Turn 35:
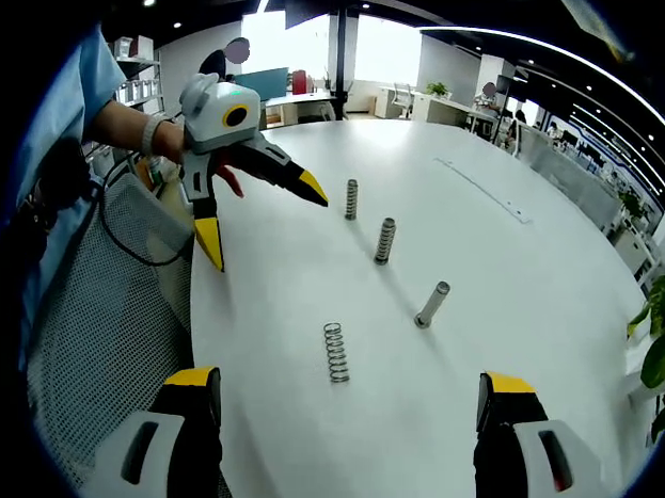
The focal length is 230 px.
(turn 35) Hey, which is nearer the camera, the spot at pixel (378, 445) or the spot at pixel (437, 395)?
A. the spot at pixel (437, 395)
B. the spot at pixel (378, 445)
B.
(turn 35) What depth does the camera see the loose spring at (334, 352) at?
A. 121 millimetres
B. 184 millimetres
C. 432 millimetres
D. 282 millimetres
B.
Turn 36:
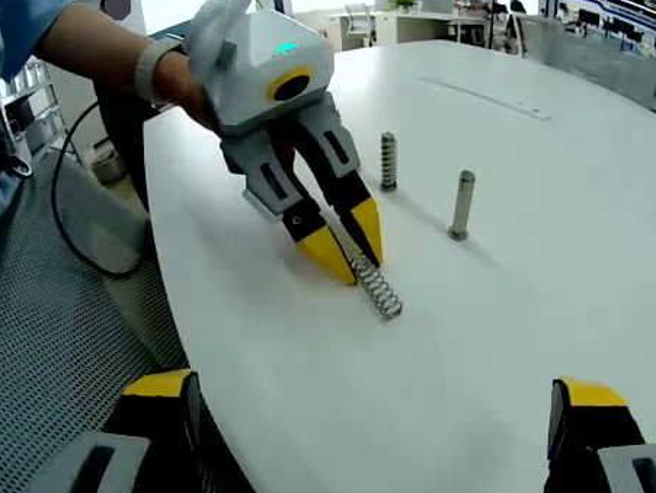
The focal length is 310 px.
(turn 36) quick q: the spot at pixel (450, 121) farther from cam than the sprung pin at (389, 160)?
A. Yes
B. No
A.
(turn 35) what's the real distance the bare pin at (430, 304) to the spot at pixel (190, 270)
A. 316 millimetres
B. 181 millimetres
A.
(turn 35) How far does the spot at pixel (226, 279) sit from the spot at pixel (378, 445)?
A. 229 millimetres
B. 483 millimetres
A.
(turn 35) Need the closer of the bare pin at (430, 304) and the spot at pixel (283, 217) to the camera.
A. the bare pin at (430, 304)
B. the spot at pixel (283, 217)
A.
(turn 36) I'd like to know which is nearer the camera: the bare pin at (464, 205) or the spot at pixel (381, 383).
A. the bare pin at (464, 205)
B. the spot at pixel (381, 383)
B.
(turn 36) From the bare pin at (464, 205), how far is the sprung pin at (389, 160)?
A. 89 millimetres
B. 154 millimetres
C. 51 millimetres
A.
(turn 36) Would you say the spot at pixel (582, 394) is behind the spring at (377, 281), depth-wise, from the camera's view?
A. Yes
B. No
B.
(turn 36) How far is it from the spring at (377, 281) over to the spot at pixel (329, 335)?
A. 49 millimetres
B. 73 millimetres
A.
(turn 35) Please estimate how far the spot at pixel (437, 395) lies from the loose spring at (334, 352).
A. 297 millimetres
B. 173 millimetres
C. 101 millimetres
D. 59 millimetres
C.
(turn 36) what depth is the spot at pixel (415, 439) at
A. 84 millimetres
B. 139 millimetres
B.
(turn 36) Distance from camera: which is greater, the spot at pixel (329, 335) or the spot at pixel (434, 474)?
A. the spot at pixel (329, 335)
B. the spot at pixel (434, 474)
A.
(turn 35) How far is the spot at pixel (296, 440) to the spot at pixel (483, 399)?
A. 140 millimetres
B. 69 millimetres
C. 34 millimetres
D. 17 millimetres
A.
